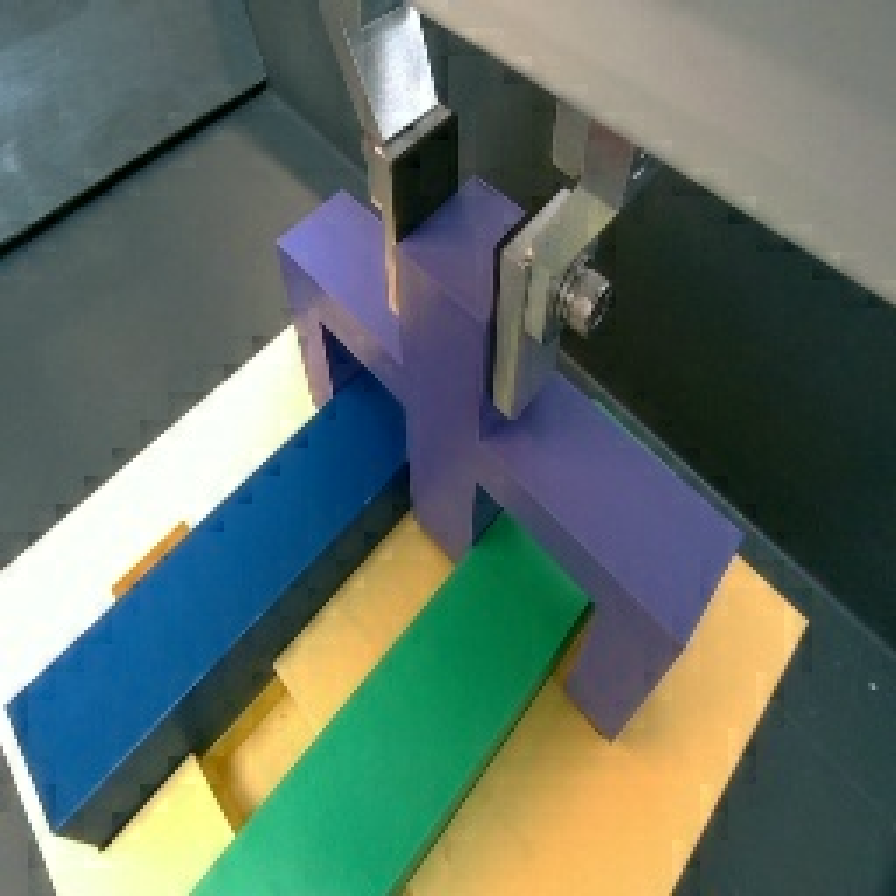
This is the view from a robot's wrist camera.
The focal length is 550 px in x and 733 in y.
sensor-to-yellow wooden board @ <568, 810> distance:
7 in
